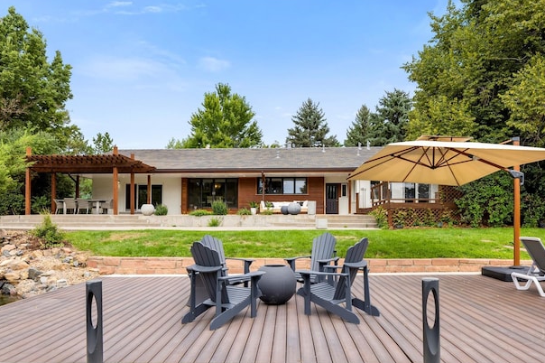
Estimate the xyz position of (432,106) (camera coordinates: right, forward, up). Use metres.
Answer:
(7.00, 15.91, 3.29)

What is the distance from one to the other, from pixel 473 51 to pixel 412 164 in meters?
11.3

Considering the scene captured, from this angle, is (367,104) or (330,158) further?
(367,104)

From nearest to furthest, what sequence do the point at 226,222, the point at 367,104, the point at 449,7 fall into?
the point at 226,222 < the point at 449,7 < the point at 367,104

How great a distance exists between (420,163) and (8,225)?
51.0 feet

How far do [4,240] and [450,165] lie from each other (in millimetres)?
13559

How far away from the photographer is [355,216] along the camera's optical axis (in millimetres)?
15413

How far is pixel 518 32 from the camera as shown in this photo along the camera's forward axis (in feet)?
47.1

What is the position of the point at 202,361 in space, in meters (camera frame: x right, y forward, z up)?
(-0.60, 3.09, -1.55)

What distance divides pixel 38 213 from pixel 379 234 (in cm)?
1710

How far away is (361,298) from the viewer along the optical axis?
17.8ft

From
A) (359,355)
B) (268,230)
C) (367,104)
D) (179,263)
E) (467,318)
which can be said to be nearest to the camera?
(359,355)

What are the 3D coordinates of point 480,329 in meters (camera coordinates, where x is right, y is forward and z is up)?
(2.27, 3.97, -1.61)

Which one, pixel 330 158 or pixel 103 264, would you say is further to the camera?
pixel 330 158

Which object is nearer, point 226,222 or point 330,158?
point 226,222

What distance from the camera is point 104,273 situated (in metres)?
8.27

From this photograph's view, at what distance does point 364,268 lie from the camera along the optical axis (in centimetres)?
447

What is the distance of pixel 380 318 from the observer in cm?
436

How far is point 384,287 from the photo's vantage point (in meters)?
6.18

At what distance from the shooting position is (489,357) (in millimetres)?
3194

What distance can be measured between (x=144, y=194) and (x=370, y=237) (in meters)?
15.1

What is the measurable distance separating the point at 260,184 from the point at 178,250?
38.4ft

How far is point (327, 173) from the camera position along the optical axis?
1968cm
